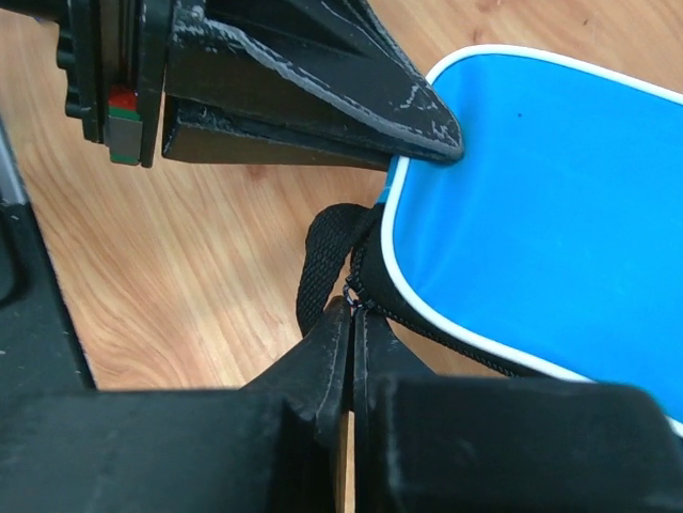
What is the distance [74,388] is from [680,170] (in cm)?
25.5

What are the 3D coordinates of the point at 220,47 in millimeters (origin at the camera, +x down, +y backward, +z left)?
(-40, -88, 23)

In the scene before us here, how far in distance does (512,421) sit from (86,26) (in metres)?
0.098

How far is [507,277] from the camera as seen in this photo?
0.118 meters

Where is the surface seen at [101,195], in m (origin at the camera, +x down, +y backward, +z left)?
(-0.033, -0.245, 0.127)

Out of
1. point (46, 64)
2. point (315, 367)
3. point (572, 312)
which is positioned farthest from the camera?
point (46, 64)

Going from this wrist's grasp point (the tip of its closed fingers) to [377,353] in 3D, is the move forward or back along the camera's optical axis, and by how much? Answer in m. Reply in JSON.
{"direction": "back", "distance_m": 0.054}

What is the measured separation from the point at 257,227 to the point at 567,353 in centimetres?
16.0

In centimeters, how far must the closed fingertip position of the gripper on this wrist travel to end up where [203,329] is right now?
9.5

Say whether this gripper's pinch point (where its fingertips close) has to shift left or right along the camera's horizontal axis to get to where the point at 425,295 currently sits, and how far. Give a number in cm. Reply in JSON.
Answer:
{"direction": "right", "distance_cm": 2.4}

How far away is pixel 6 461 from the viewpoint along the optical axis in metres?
0.032

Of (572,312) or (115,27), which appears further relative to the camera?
(572,312)

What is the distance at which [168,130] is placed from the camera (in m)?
0.116

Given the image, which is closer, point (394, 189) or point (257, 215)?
point (394, 189)

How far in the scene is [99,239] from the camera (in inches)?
9.37

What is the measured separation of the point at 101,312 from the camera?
0.744 feet

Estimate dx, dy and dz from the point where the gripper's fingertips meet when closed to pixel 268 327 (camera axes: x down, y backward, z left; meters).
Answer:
(0.016, -0.066, 0.032)

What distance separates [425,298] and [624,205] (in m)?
0.064

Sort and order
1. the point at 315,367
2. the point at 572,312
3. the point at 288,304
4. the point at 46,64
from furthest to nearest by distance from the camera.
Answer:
1. the point at 46,64
2. the point at 288,304
3. the point at 572,312
4. the point at 315,367

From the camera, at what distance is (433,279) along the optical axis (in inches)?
4.69

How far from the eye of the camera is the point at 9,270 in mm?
230

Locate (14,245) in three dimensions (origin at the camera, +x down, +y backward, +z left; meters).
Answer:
(-0.006, -0.238, 0.169)

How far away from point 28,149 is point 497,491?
305 mm

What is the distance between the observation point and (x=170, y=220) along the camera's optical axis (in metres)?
0.237

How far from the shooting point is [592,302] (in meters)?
0.115

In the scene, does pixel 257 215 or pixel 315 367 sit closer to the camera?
pixel 315 367
